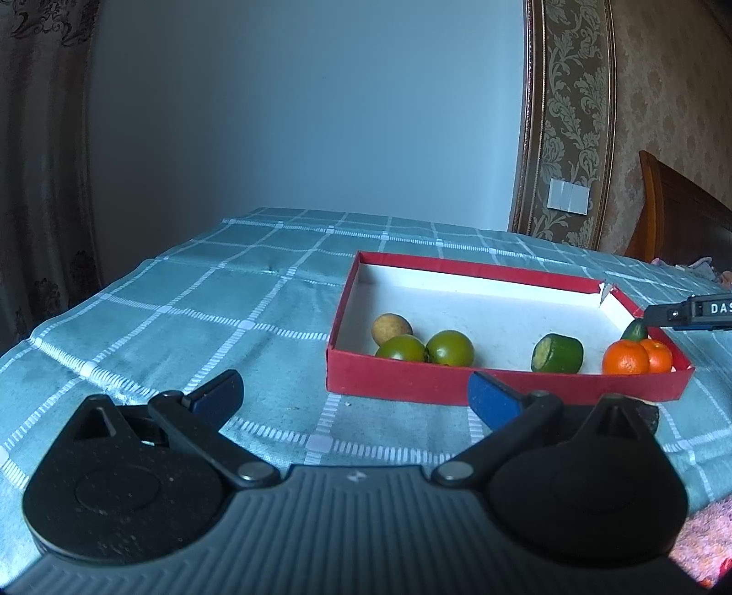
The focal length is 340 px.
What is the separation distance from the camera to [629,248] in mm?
1001

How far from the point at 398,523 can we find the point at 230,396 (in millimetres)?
89

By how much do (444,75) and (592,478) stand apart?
0.968 meters

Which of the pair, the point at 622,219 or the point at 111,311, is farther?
the point at 622,219

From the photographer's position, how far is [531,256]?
1.728ft

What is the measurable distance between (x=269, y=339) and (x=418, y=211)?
742 mm

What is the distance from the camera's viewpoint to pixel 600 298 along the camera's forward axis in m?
0.350

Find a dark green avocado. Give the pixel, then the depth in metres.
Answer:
(634, 331), 0.249 metres

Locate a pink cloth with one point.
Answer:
(700, 540)

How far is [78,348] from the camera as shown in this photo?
0.208m

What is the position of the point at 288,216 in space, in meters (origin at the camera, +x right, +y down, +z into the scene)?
(-0.136, -0.150, 0.668)

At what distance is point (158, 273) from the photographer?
363mm

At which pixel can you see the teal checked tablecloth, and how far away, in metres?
(206,311), 0.290 metres

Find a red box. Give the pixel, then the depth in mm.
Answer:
(411, 385), 198 mm

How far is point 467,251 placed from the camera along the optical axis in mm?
530

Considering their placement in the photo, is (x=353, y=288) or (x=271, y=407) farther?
(x=353, y=288)

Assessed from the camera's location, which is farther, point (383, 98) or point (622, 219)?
point (622, 219)

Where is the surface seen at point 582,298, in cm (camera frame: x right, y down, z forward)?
(27.8, 0.9, 35.3)

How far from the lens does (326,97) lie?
77.3 cm

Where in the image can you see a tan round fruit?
(391, 328)

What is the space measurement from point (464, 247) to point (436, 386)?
39.3 centimetres

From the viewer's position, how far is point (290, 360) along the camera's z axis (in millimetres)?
239
